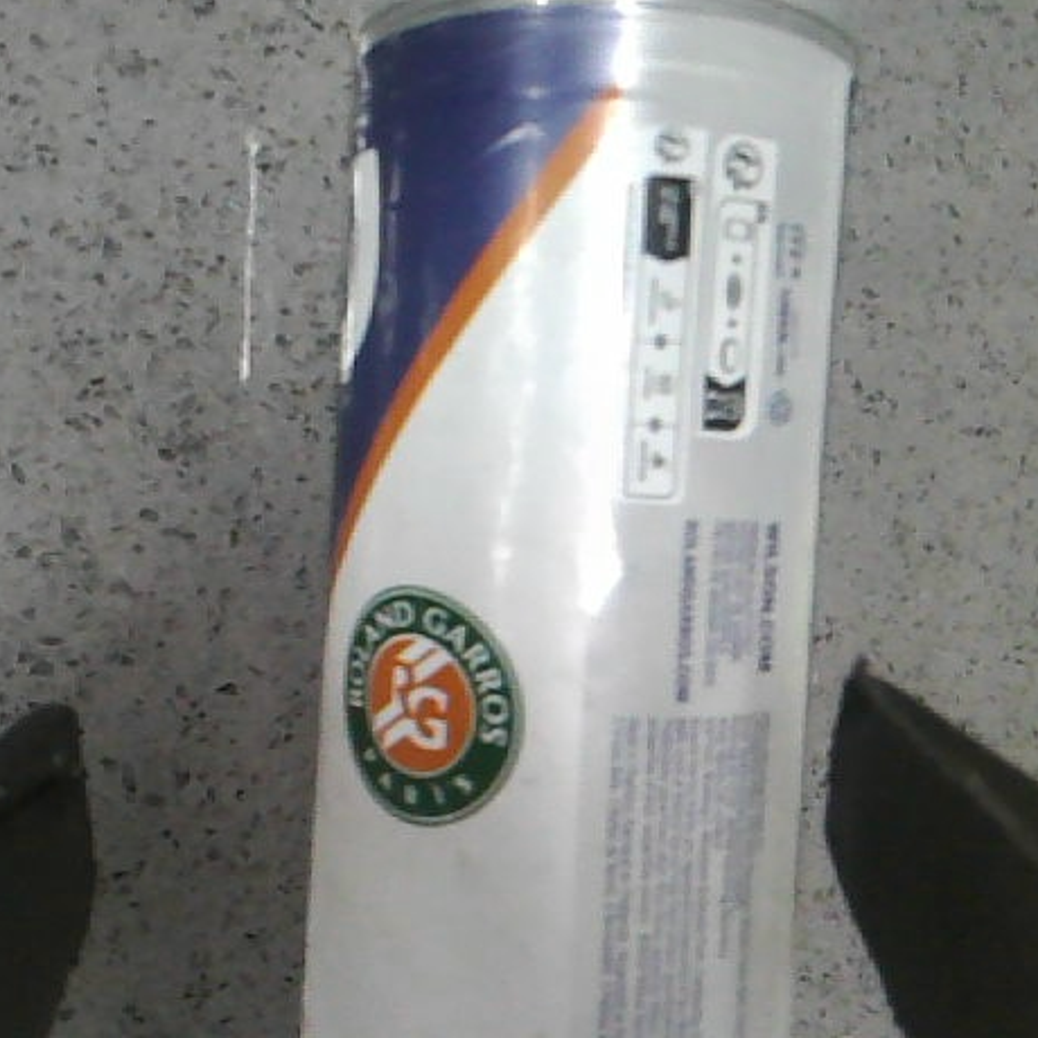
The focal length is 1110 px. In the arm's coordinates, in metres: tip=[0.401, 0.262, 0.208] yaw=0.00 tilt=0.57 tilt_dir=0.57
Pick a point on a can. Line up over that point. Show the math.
Can: pixel (594, 260)
Where the gripper would land: (412, 742)
Error right in the picture: about 0.016 m
Error up in the picture: about 0.053 m
Picture right, in the arm's axes = (cos(yaw), sin(yaw)) = (cos(0.00), sin(0.00)) = (1.000, 0.000)
Picture up, in the arm's axes = (-sin(yaw), cos(yaw)) = (0.000, 1.000)
Move = error right * picture right + error up * picture up = 0.016 * (1.000, 0.000) + 0.053 * (0.000, 1.000) = (0.016, 0.053) m
Target = tip + move = (0.401, 0.262) + (0.016, 0.053) = (0.417, 0.315) m
Distance to move = sqrt(0.016^2 + 0.053^2) = 0.055 m
Lined up already (within 0.02 m)? 0.055 >= 0.02, so no
